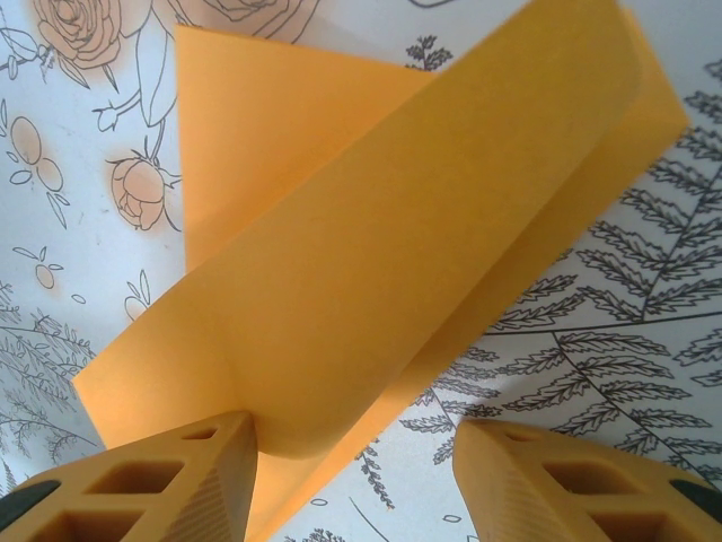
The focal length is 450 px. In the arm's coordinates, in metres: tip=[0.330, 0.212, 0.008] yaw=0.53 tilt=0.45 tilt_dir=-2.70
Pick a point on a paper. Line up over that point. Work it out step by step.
Paper: pixel (404, 239)
Where the gripper would land: (371, 422)
Gap right in the image ≈ 0.009 m
Gap up in the image ≈ 0.046 m
Image right, in the arm's axes = (cos(yaw), sin(yaw)) = (cos(0.53), sin(0.53)) = (0.863, 0.506)
Image up, in the arm's axes = (-sin(yaw), cos(yaw)) = (-0.506, 0.863)
Move = gap right * image right + gap up * image up = 0.009 * (0.863, 0.506) + 0.046 * (-0.506, 0.863) = (-0.016, 0.044) m
Target = tip + move = (0.330, 0.212) + (-0.016, 0.044) = (0.314, 0.256) m
Length of the move = sqrt((-0.016)^2 + 0.044^2) = 0.047 m
Already lined up (within 0.02 m)? 0.047 >= 0.02, so no
